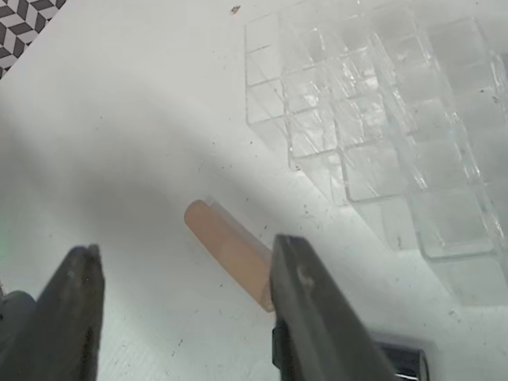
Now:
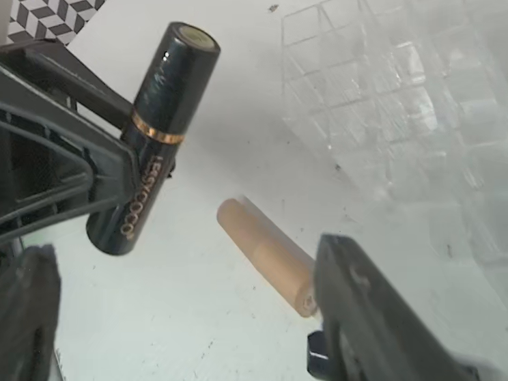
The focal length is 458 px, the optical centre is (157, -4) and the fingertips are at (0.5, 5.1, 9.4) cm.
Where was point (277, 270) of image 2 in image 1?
[243, 267]
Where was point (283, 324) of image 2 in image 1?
[250, 319]
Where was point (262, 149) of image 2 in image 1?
[227, 151]
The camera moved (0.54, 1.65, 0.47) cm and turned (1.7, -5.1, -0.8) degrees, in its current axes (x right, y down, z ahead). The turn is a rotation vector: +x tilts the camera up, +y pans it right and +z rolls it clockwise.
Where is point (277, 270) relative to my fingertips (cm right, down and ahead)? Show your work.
Match in image 1: (243, 267)
Lens distortion: small
With the camera's turn undone = (243, 267) rotated by (-1.7, 5.1, 0.8) degrees = (284, 293)
Disparity in y = 293 − 270 = 23 px
Pixels from centre = 293 − (-4) = 297 px
Depth = (focal length × move down − pixels from centre × move ahead) ÷ disparity = (458 × 1.65 − 297 × 0.47) ÷ 23 = (755.7 − 139.59) ÷ 23 = 616.11 ÷ 23 = 26.8 cm
Right of the camera ≈ 6.9 cm
Down from the camera ≈ 14.9 cm
Offset = (right, down, depth) − fingertips = (6.9, 14.9, 26.8) − (0.5, 5.1, 9.4) = (6.4, 9.8, 17.4) cm
Between the fingers? no
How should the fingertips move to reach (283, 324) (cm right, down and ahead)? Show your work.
Match in image 1: (250, 319)
Lens distortion: small, but non-square pixels can throw off triangulation
Depth by eye ≈ 25.8 cm
Right of the camera ≈ 7.0 cm
Down from the camera ≈ 17.2 cm
Offset = (right, down, depth) − fingertips = (7.0, 17.2, 25.8) − (0.5, 5.1, 9.4) = (6.5, 12.1, 16.4) cm
Between the fingers? no
